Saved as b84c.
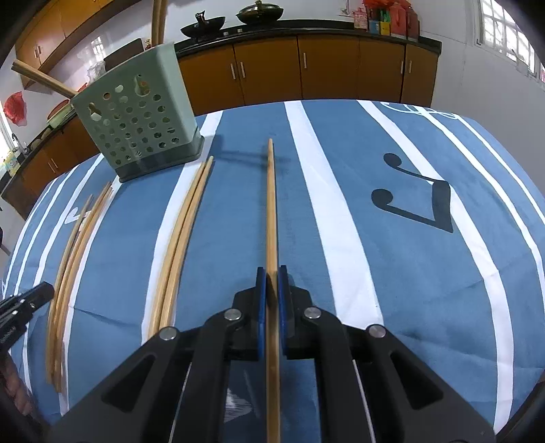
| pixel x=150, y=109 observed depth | 16.8 cm |
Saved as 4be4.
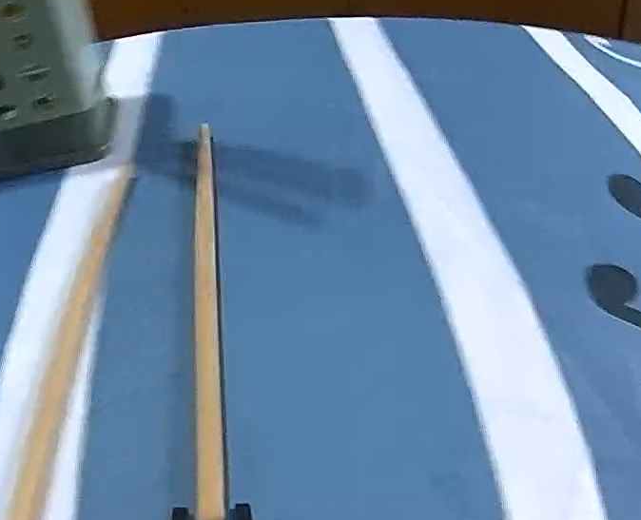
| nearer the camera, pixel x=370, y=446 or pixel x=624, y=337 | Pixel x=370, y=446 |
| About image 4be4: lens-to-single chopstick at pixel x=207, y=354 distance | 15.4 cm |
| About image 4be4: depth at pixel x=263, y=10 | 130.9 cm |
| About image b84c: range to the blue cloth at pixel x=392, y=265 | 12.5 cm |
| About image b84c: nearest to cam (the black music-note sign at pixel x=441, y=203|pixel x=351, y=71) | The black music-note sign at pixel x=441, y=203 |
